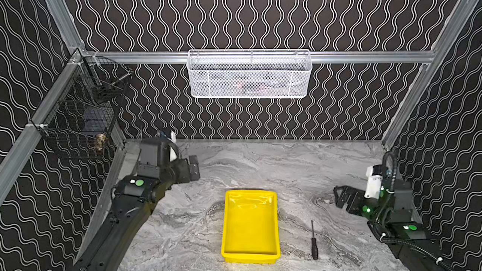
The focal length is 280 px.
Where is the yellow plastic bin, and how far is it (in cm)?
(249, 234), 94.5 cm
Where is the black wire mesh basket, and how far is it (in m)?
(79, 112), 0.961 m
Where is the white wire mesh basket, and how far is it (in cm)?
(252, 78), 131.5 cm
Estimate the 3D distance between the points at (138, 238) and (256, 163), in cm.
52.7
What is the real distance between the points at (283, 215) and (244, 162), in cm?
28.3
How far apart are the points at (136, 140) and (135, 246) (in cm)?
52.8
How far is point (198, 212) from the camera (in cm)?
100.8
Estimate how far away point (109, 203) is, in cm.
103.7
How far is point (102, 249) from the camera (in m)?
0.456
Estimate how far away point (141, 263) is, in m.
0.892
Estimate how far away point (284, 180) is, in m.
1.100
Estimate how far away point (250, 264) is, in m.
0.890
